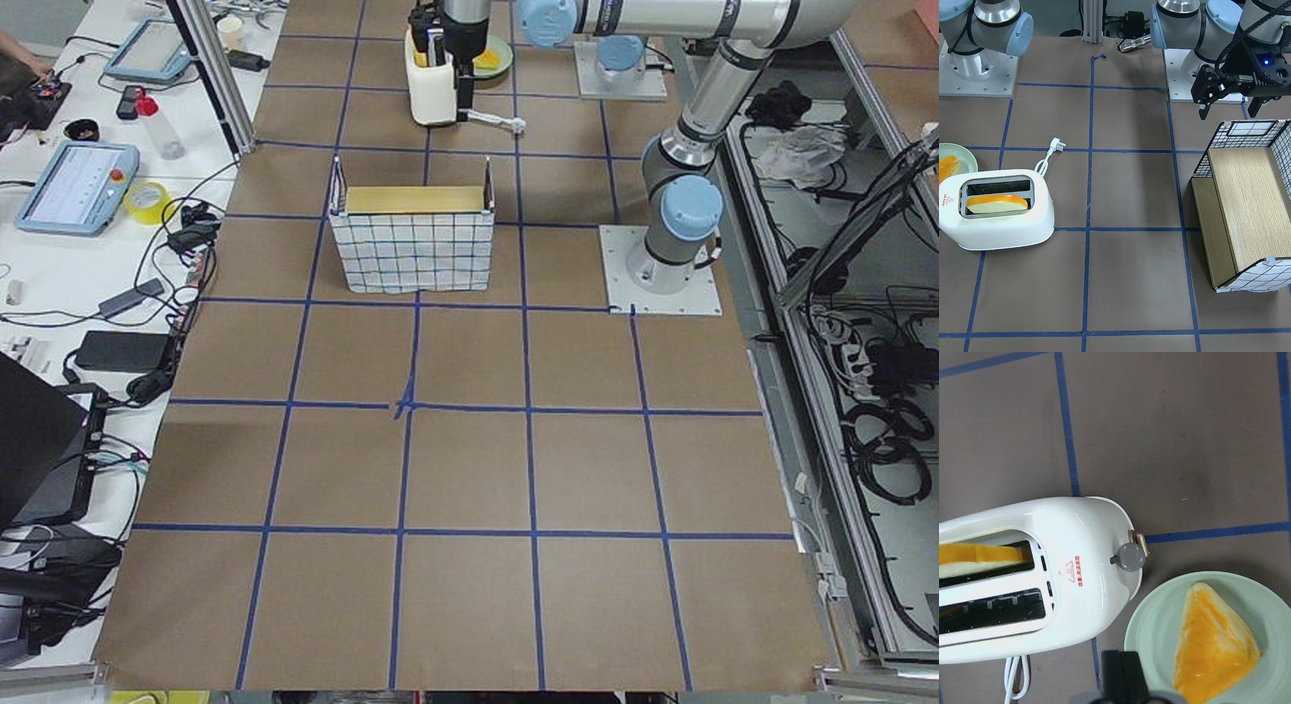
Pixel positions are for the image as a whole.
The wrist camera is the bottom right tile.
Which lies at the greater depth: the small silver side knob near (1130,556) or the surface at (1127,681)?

The small silver side knob near (1130,556).

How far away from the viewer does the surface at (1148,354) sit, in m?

0.432 metres.

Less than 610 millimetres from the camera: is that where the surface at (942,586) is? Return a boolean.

True

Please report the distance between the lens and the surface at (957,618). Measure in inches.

14.4 inches.

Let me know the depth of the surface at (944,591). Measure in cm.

33.6 centimetres.

